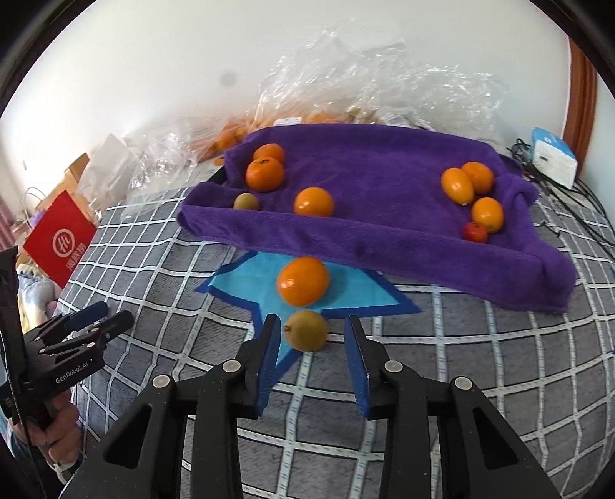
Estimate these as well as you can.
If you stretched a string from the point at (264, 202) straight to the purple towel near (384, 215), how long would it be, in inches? 4.7
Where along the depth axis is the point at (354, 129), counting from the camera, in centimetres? 27.9
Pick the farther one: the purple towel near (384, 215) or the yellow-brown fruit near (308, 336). purple towel
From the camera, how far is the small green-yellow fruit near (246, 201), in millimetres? 217
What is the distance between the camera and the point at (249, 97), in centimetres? 38.9
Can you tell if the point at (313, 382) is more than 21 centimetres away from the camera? no
